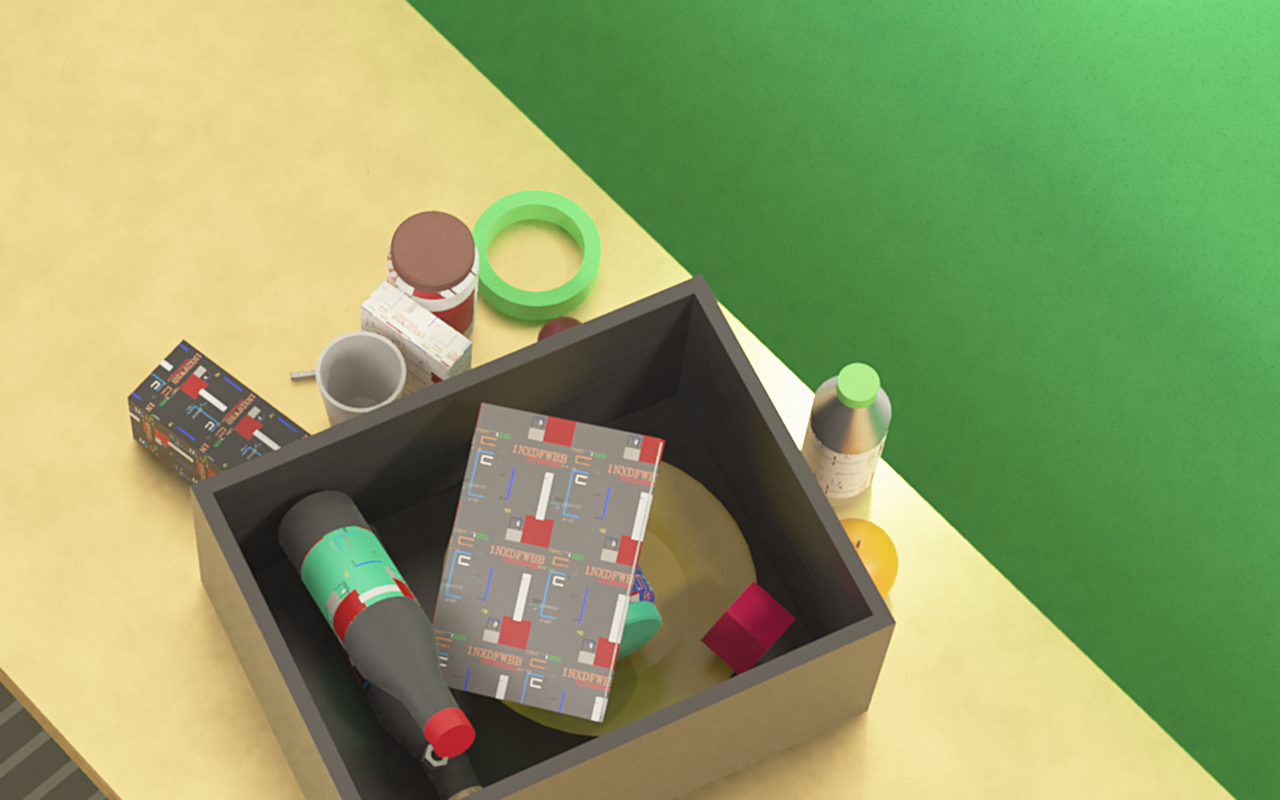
Please give distance of the book at pixel x=544, y=559 from the bottle at pixel x=847, y=433.
It's about 26 cm.
What is the distance between the camera and the book at pixel x=544, y=559?
Looks like 257 cm.
Tell me the distance from the viewpoint to the bottle at pixel x=847, y=433.
The camera is 268 cm from the bottle at pixel x=847, y=433.
what's the real distance the jar at pixel x=437, y=267 to point x=796, y=655
They're about 41 cm apart.
Say whether the cup at pixel x=359, y=375 is located less than 370 cm from the camera that shot this. Write 1 for yes and 0 for no.
1
How far apart, point to point, are point x=893, y=453 and the cup at pixel x=359, y=375?
It comes to 85 cm.
Identify the one closer to the camera: point x=727, y=64 or the jar at pixel x=437, y=267.
That's the jar at pixel x=437, y=267.
Find the depth of point x=467, y=390.
Around 262 cm.
